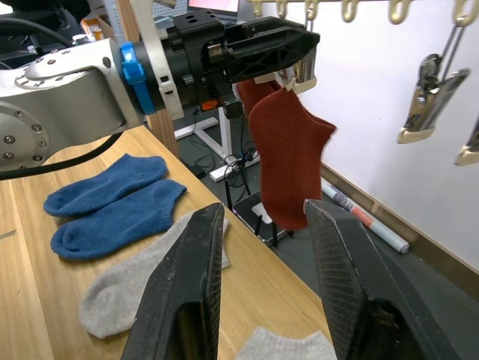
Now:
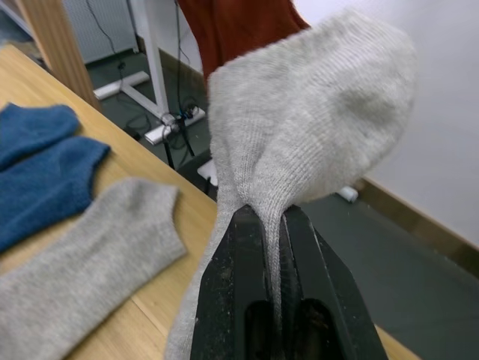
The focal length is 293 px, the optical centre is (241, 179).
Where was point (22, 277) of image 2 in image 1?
[129, 266]
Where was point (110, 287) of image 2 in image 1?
hidden
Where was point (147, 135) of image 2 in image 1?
[211, 173]
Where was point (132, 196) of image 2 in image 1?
hidden
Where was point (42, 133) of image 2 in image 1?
[144, 175]
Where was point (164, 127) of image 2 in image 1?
[226, 167]
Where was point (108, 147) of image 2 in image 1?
[185, 188]
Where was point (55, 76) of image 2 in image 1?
[152, 133]
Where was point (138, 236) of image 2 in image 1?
hidden
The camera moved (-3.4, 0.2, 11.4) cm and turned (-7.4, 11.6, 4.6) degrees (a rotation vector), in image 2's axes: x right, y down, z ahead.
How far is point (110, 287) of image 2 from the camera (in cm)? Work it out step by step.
In image 1: hidden, so can't triangulate
Estimated depth ≈ 20.6 cm
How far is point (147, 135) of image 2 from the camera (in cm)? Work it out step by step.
In image 1: (211, 173)
Lens distortion: small
Corrected for the turn = (211, 173) rotated by (7.4, -11.6, -4.6) degrees = (146, 139)
Disparity in y = 139 - 135 = 4 px, too small to triangulate
Estimated depth ≈ 120.1 cm
